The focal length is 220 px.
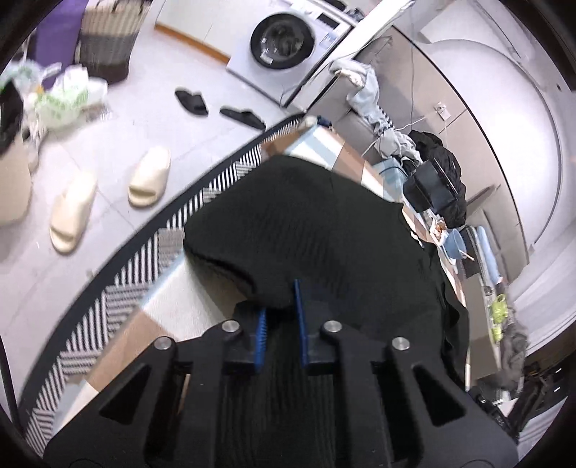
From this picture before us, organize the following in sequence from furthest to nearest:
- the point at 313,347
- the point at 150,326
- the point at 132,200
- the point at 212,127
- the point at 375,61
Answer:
the point at 375,61 > the point at 212,127 > the point at 132,200 > the point at 150,326 > the point at 313,347

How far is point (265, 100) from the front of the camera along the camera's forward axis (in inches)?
67.46

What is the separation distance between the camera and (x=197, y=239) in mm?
146

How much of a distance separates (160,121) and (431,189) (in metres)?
1.578

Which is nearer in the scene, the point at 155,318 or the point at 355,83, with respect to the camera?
the point at 155,318

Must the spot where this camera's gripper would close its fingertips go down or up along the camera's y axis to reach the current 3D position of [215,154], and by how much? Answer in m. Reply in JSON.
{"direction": "up", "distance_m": 0.391}

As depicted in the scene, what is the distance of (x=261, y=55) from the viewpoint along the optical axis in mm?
1487

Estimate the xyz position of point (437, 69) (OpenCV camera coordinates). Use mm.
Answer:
(1676, -1681, 1440)

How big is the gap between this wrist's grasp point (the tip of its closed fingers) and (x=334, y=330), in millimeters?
60

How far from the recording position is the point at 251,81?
1.702 m

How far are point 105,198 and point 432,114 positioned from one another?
109.67 inches

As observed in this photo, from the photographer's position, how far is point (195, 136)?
100.9 cm

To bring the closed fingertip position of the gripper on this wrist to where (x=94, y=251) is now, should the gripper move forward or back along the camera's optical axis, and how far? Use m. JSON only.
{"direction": "forward", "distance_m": 0.357}

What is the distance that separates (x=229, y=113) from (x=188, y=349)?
4.805 ft

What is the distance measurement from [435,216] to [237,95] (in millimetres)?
1641

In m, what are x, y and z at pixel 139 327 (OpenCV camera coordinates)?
(-0.082, 0.058, 0.097)

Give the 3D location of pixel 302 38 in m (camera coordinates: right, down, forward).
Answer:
(0.171, -1.550, 1.324)

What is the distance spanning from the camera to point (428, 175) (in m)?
1.108

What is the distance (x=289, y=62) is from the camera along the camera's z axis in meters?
1.465

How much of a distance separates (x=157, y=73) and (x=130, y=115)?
25.42 inches

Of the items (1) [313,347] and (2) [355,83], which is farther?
(2) [355,83]

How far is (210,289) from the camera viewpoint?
0.136 meters

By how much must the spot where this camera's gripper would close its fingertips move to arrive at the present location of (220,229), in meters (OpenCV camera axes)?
(-0.047, -0.032, 0.032)

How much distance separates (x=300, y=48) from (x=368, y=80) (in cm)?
63.5

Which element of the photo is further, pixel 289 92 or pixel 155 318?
pixel 289 92

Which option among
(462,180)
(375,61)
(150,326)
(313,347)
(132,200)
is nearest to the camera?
(313,347)

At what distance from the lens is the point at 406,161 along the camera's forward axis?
1354mm
